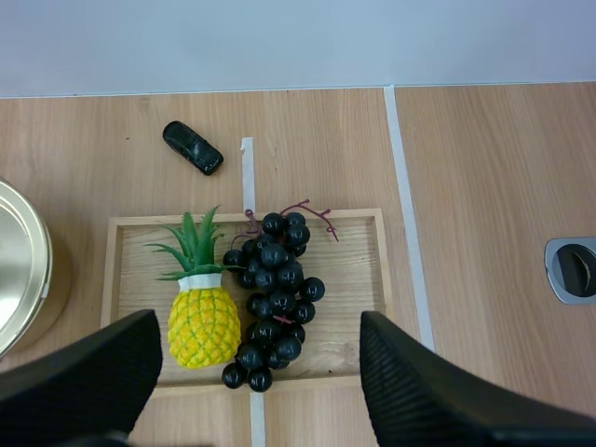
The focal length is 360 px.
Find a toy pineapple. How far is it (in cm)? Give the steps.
Location: (203, 323)
Edge pixels: (182, 225), (210, 364)
Apparent size = sqrt((210 - 182)^2 + (364 - 225)^2) = 142 px
Actual size ≈ 11.3 cm
Depth = focal length * actual size / apparent size = 360 * 11.3 / 142 = 28.6 cm
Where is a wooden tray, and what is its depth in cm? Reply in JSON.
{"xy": [352, 265], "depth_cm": 35.3}
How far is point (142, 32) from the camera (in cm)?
31.7
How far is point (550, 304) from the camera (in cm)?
36.0
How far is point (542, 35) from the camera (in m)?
0.35
